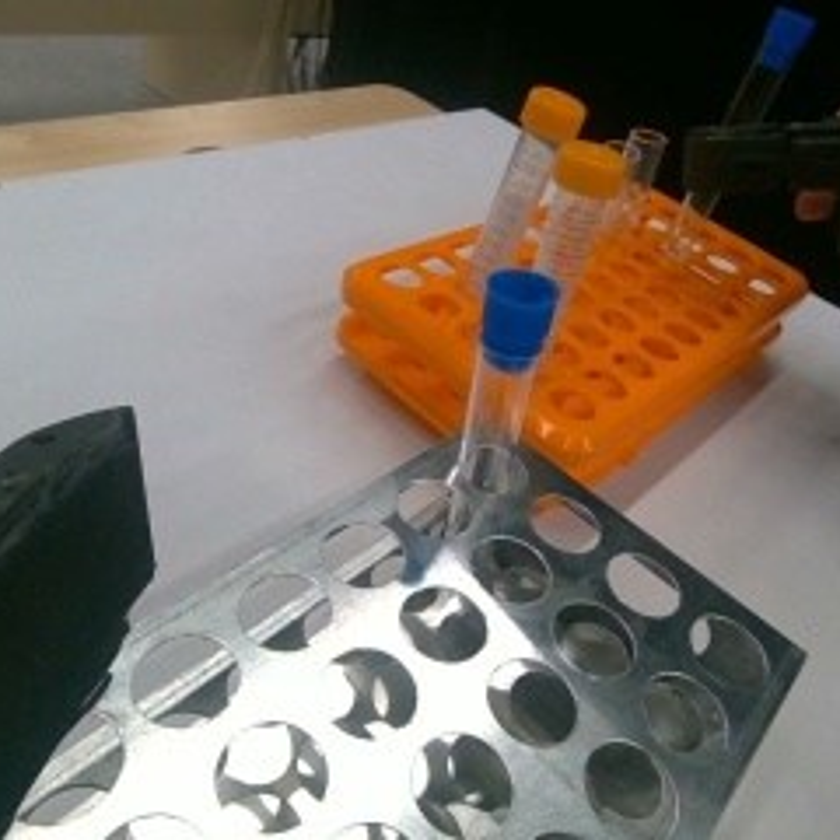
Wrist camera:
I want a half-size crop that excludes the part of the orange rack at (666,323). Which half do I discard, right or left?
right
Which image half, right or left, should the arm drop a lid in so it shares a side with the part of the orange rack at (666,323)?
right
